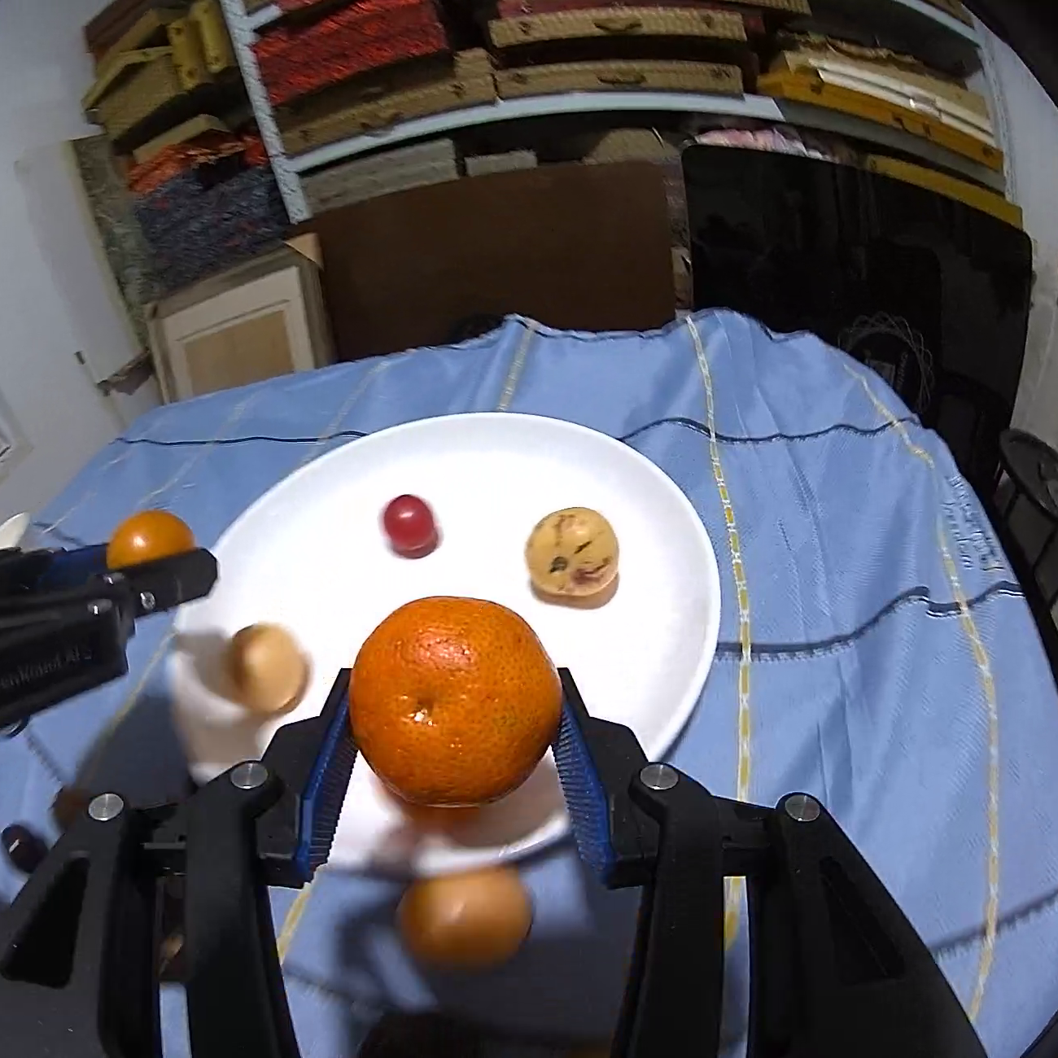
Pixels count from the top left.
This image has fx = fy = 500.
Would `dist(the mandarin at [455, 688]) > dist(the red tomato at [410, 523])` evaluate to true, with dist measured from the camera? No.
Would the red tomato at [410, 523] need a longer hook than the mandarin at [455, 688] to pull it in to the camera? Yes.
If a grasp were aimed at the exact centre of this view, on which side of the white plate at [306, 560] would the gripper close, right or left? Right.
